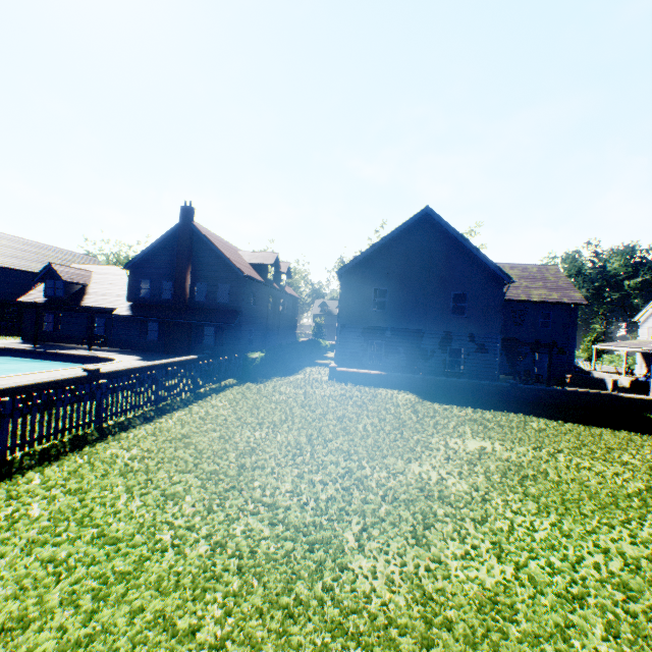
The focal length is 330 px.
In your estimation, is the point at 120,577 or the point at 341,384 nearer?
the point at 120,577

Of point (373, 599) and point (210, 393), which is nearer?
point (373, 599)

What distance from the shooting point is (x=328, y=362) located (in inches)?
1153

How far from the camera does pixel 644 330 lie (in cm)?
3962

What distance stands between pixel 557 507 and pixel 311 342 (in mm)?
30386

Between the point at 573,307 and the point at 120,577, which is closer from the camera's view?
the point at 120,577

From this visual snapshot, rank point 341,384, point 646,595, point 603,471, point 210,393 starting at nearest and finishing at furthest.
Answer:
point 646,595 → point 603,471 → point 210,393 → point 341,384

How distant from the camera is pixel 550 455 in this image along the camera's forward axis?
371 inches

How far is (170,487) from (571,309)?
3383 centimetres

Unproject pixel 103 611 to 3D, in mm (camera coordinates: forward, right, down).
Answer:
(3484, -2379, 3054)

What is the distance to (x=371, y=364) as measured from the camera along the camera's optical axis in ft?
70.5

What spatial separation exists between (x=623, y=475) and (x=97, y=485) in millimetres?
12320

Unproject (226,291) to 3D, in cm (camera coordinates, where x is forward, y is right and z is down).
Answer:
(3291, -1003, -344)

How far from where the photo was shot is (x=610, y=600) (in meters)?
4.30

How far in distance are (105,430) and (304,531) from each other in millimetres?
6666

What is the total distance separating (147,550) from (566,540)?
260 inches

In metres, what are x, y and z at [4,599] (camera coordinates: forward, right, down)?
(3.56, -3.51, 2.99)

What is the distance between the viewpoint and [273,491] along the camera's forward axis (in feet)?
20.6

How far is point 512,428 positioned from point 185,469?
37.0ft

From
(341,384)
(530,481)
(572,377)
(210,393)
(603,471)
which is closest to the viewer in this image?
(530,481)

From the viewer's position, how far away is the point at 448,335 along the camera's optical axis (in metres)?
20.9

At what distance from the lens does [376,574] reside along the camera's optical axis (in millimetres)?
4430

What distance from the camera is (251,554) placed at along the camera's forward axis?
4.58 metres
